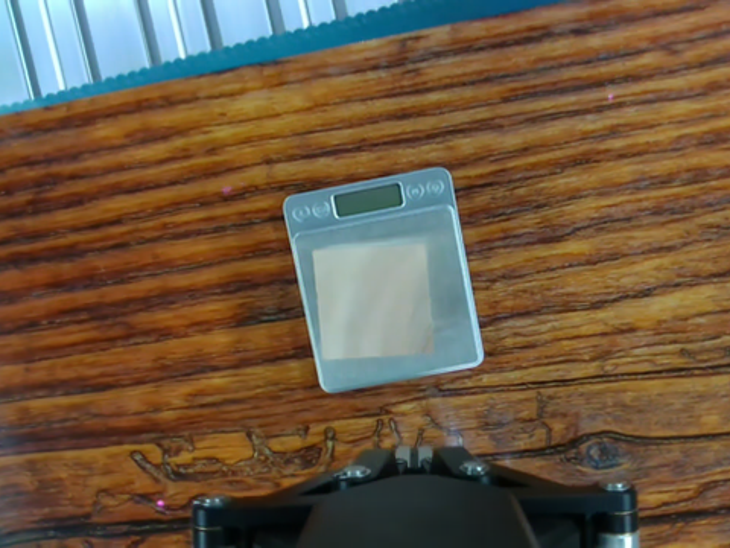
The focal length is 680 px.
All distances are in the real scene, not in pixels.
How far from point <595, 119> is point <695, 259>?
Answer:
Roughly 4.2 inches.
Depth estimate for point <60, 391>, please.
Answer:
I'd estimate 18.3 inches.
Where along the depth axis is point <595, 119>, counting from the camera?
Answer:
Depth: 16.4 inches.
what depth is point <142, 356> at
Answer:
Estimated at 18.0 inches.
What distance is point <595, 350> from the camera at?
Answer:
It's roughly 16.9 inches from the lens.
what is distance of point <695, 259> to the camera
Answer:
Maybe 16.4 inches.
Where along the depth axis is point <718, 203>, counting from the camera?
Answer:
16.2 inches or so.
